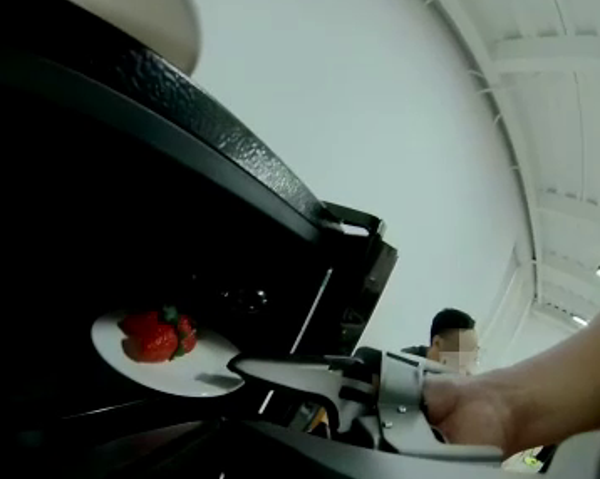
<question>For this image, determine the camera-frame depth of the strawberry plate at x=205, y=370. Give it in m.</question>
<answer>0.187</answer>
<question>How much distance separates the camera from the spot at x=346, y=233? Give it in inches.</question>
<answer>10.2</answer>
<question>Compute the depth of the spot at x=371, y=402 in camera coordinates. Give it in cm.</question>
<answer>14.2</answer>
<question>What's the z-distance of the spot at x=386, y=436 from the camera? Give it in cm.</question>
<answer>10.9</answer>
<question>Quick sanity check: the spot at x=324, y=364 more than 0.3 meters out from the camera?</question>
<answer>no</answer>
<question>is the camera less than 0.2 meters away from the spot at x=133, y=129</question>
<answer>yes</answer>
